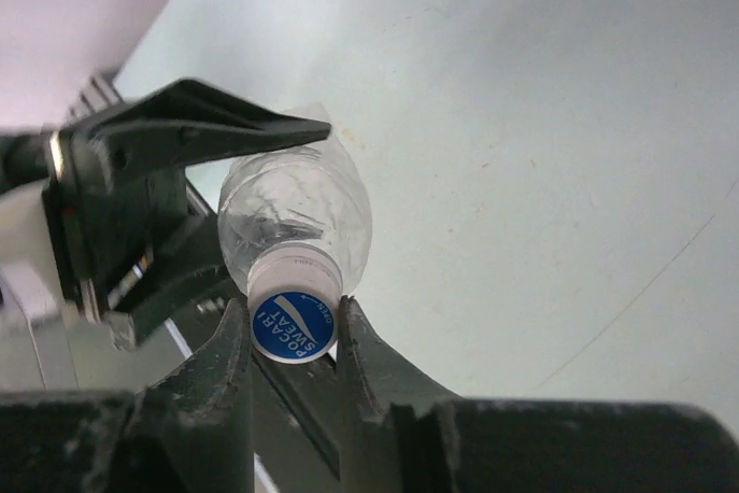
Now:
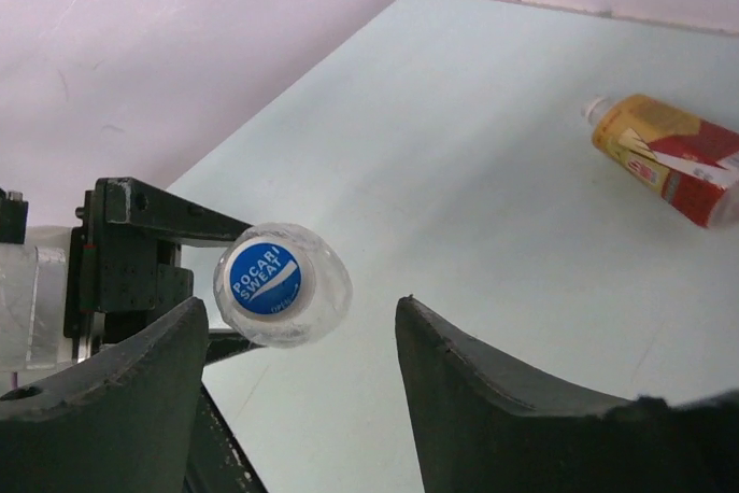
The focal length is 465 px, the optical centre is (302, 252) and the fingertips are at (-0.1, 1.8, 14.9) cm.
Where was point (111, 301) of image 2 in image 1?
[108, 260]
